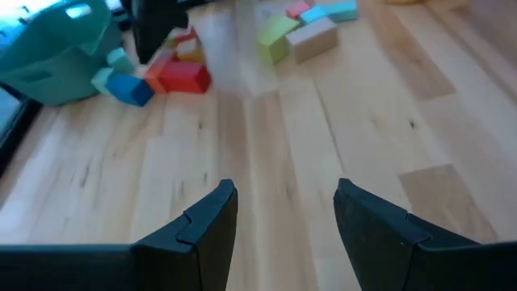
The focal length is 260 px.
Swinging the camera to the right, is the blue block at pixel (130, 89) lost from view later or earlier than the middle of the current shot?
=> Earlier.
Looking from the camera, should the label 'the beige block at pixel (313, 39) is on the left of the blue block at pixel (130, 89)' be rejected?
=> Yes.
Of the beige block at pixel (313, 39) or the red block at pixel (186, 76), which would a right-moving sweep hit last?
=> The beige block.
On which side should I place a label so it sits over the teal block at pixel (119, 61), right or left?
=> Left.
